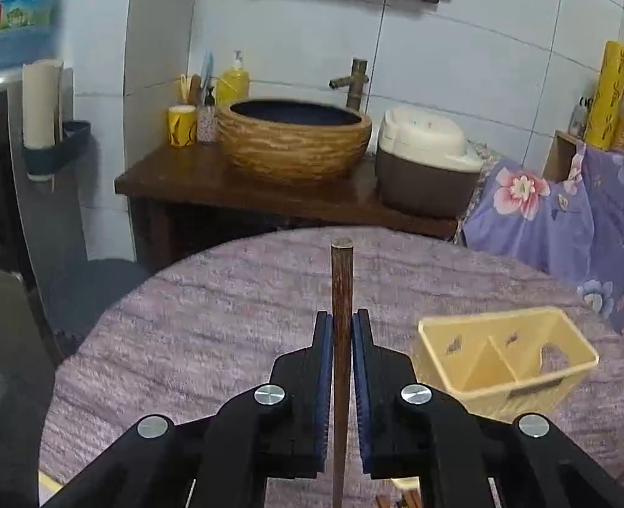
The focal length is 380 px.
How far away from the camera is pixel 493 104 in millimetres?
1069

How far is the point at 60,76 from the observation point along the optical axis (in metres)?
0.556

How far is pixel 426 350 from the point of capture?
237mm

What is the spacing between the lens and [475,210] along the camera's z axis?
2.606 ft

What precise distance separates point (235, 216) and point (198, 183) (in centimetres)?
19.7

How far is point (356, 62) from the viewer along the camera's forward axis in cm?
96.6

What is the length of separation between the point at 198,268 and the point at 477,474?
52.0 cm

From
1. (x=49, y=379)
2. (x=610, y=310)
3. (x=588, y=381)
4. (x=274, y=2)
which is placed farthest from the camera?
(x=274, y=2)

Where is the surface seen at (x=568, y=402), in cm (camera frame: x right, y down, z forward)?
(30.9, 19.1, 36.0)

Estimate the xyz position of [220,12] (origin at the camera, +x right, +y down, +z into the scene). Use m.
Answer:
(-0.299, -0.733, 0.972)

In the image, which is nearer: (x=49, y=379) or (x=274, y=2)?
(x=49, y=379)

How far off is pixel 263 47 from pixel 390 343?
970 mm

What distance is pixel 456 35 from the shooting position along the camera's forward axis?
3.168ft

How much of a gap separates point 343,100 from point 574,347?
1.028 metres

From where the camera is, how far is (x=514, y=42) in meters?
0.950

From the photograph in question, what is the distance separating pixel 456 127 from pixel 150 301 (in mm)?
706

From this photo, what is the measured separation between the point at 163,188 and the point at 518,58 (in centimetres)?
112.8

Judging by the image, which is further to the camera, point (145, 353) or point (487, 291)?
point (487, 291)

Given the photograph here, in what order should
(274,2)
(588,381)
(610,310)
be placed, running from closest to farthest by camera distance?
(588,381) → (610,310) → (274,2)

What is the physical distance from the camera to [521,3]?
875 millimetres

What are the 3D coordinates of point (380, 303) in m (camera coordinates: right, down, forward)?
(0.093, 0.069, 0.513)

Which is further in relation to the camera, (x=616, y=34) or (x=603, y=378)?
(x=616, y=34)

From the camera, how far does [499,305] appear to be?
522mm
